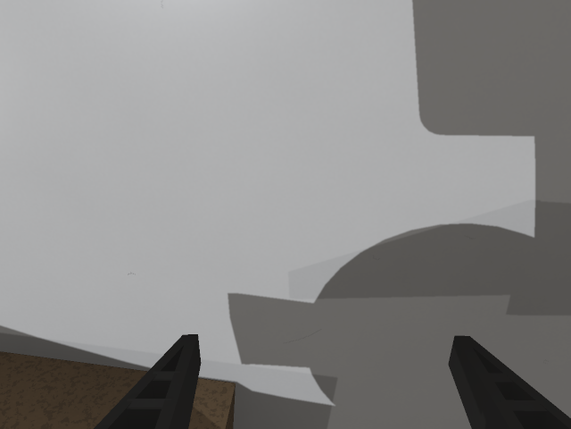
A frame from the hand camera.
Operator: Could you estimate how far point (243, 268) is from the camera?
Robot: about 122mm
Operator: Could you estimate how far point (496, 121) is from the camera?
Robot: about 97mm
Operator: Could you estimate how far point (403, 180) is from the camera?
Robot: about 106mm
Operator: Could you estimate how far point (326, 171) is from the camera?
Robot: about 106mm
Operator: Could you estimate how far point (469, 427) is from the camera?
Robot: about 145mm
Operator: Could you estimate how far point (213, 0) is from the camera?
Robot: about 91mm
